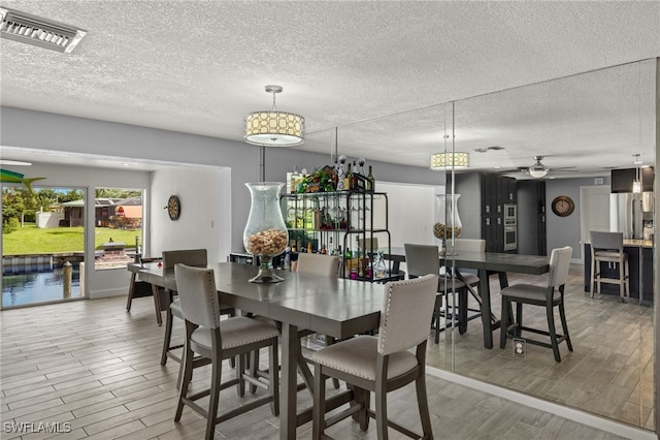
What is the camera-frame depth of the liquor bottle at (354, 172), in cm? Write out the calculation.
Edge pixels: (354, 159), (354, 189)
Real size across the line of sight ≈ 29.3 cm
Size in the image = 189 − 159 = 30 px
Focal length ≈ 400 px
Depth = focal length × real size / size in the image = 400 × 29.3 / 30 = 390.7 cm
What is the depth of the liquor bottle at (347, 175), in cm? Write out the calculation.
Edge pixels: (347, 163), (347, 190)
Real size across the line of sight ≈ 26.4 cm
Size in the image = 190 − 163 = 27 px
Depth = focal length × real size / size in the image = 400 × 26.4 / 27 = 391.1 cm
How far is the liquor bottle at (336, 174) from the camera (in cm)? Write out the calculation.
Edge pixels: (335, 157), (335, 190)
Real size across the line of sight ≈ 34.5 cm
Size in the image = 190 − 157 = 33 px
Depth = focal length × real size / size in the image = 400 × 34.5 / 33 = 418.2 cm
